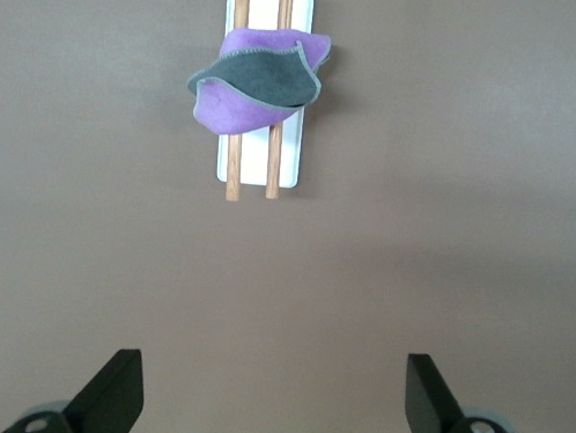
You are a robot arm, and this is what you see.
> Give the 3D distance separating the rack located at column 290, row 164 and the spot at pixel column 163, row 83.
19.3 cm
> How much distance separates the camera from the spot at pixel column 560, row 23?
53.3 cm
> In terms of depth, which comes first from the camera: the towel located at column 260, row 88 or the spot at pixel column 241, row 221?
the towel located at column 260, row 88
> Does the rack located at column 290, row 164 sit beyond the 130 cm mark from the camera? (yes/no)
no
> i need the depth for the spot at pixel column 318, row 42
47.4 cm
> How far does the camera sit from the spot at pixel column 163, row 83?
57.5 cm
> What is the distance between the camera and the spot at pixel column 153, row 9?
55.7 cm
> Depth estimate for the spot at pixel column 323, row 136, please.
57.8 cm
